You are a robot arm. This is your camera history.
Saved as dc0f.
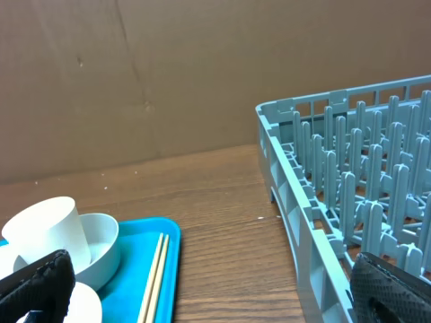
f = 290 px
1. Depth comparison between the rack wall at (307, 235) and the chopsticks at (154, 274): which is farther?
The chopsticks is further.
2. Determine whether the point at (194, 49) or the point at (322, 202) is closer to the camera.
The point at (322, 202), I think.
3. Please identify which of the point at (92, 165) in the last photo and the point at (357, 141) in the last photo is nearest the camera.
The point at (357, 141) in the last photo, by the look of it.
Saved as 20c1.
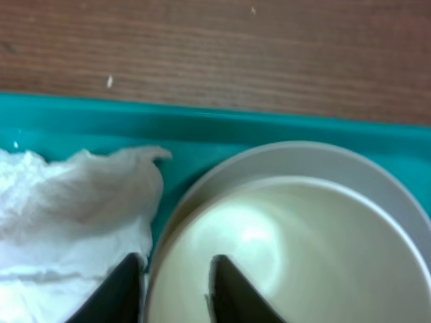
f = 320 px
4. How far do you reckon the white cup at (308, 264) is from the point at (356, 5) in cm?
My estimate is 15.2 cm.
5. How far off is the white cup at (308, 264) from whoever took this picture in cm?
The depth is 15.2 cm.
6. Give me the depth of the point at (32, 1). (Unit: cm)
It's 16.8 cm away.
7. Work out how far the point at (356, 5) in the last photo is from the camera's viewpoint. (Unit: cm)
Somewhere near 19.7 cm.
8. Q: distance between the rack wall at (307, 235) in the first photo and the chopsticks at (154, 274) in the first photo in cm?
Around 19.2 cm, point to point.
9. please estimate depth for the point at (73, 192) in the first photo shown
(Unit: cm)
It's roughly 57.4 cm from the lens.
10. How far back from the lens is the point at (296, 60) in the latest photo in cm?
Its depth is about 18.9 cm.
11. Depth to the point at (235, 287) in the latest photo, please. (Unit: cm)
Approximately 7.3 cm.
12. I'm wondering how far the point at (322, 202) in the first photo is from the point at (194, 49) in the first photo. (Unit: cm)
Estimated: 35.8 cm.
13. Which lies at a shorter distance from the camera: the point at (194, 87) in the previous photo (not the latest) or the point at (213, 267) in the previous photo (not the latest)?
The closer one is the point at (213, 267) in the previous photo (not the latest).
